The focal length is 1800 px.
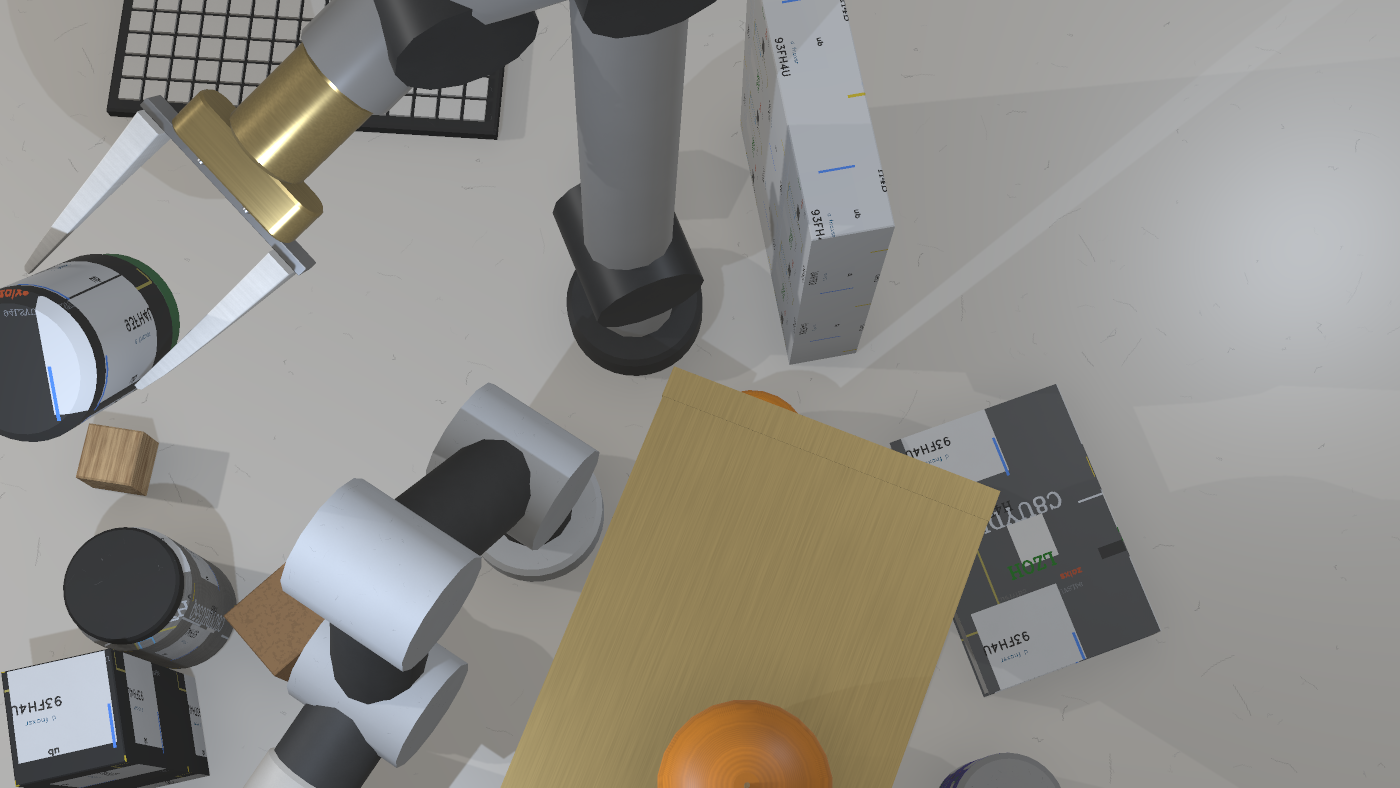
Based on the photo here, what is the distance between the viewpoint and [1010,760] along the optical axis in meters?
1.170

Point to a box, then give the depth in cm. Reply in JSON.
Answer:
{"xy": [814, 172], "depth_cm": 108.7}

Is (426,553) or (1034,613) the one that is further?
(1034,613)

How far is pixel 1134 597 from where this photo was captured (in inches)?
50.40

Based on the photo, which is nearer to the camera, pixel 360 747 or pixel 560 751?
pixel 560 751

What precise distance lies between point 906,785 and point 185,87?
0.754 metres

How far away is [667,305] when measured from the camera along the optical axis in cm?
122.6

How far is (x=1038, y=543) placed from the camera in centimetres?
129.0

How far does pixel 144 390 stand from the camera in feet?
4.413

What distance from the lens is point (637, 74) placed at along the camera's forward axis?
35.02 inches

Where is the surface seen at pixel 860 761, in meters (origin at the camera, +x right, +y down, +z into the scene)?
(0.079, 0.180, 0.884)

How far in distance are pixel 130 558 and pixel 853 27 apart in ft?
2.219

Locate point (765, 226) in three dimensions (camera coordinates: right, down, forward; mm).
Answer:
(49, -125, 1341)

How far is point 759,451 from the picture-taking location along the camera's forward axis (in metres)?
0.923

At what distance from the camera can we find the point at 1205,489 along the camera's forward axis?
1.326 m

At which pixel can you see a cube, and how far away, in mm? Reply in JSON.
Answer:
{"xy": [117, 459], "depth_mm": 1291}

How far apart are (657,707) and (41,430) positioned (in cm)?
35.2

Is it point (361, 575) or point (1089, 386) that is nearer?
point (361, 575)

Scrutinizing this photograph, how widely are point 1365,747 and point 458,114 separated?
81.1 centimetres
